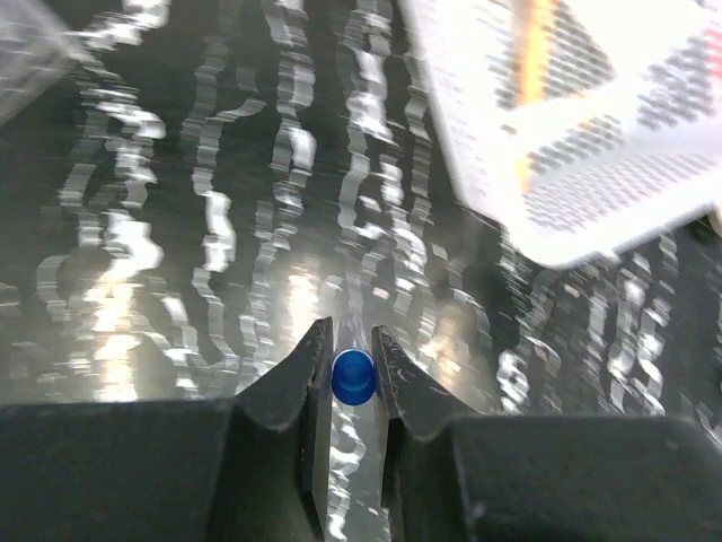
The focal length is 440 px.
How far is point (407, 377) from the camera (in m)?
0.098
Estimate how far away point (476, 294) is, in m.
0.369
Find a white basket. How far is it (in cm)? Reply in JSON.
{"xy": [623, 172], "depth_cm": 37.0}
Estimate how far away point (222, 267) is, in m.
0.297
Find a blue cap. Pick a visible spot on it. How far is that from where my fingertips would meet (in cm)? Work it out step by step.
Where the fingertips would meet: at (357, 332), depth ≈ 14.9 cm
Blue cap: at (352, 373), depth ≈ 12.8 cm
Ahead = object depth - fingertip depth = 12.8 - 14.9 = -2.1 cm
Right of the fingertips ≈ -0.1 cm
Down from the fingertips ≈ 0.9 cm
Distance = √(ahead² + right² + down²) = √((-2.1)² + (-0.1)² + 0.9²) = 2.3 cm
